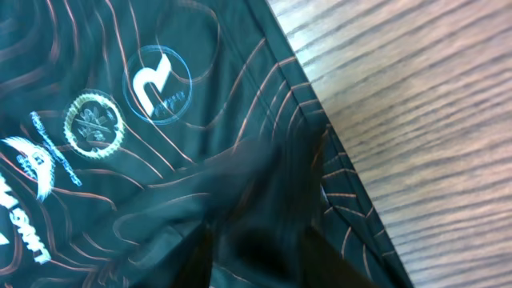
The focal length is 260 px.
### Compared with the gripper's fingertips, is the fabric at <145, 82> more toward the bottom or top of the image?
top

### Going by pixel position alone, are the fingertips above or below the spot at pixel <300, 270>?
above

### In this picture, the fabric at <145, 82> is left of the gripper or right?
left

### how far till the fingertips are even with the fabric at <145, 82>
approximately 9 cm

